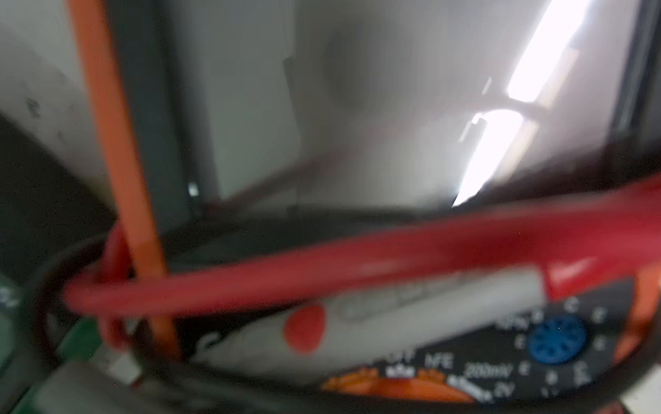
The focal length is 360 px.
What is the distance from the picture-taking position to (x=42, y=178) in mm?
94

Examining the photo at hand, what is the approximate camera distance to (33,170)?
93 mm

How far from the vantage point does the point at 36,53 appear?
3.59 inches

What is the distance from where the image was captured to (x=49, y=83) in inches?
3.65

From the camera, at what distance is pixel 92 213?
0.314 feet

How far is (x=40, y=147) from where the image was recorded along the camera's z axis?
0.097 m

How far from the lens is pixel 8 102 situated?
9.5 cm

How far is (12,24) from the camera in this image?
3.56 inches

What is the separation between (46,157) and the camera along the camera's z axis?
0.097m
